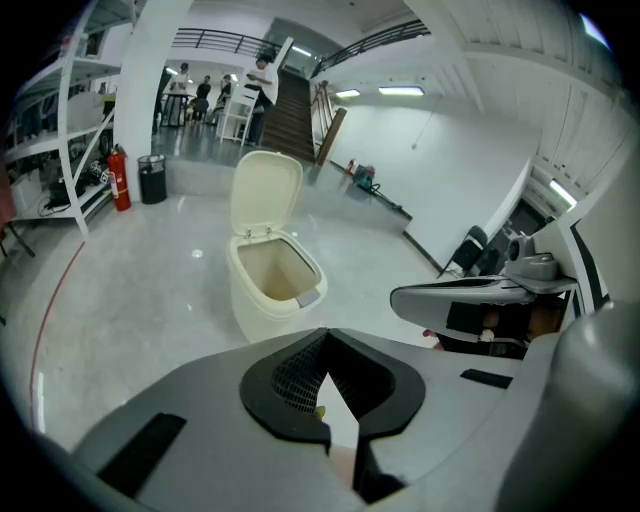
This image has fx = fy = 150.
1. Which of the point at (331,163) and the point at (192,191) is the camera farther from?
The point at (331,163).
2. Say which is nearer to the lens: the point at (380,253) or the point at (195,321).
The point at (195,321).
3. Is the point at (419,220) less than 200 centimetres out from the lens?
No.
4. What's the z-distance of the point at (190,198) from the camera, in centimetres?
95.7 centimetres.
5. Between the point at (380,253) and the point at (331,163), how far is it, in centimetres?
407.3 centimetres.
